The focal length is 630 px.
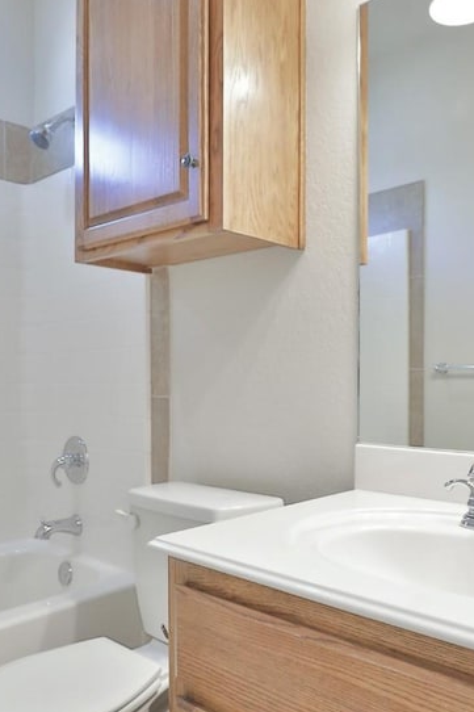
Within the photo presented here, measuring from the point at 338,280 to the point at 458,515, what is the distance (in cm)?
60

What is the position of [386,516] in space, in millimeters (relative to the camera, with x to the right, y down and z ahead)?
(269, 288, 1093)

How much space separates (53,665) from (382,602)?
3.47 feet

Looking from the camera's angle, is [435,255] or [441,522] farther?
[435,255]

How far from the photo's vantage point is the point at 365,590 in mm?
716

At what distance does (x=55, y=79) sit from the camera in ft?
8.43

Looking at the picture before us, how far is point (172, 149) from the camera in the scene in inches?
54.2

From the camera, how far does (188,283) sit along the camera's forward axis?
1.81 m

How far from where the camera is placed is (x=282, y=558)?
0.85 metres

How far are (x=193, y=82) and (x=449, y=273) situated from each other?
654 millimetres

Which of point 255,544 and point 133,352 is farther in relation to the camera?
point 133,352

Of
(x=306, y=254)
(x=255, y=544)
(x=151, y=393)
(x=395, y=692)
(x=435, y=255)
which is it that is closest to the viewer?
(x=395, y=692)

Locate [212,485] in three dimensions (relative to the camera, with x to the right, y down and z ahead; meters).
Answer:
(-0.06, 0.36, 1.74)

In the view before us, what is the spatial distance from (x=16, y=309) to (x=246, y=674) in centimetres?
213

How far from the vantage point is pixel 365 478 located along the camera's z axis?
1331 millimetres

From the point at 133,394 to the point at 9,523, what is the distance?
3.06 feet

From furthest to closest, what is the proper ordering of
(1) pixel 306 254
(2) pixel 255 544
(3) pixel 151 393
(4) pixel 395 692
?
1. (3) pixel 151 393
2. (1) pixel 306 254
3. (2) pixel 255 544
4. (4) pixel 395 692

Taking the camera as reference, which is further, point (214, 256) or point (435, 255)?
point (214, 256)

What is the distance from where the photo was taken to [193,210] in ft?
4.37

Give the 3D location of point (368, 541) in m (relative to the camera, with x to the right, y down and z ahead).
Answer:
(0.22, 0.31, 1.03)

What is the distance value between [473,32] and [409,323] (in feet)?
1.89

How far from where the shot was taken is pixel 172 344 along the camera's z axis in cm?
187

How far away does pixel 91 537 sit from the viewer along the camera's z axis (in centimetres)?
224
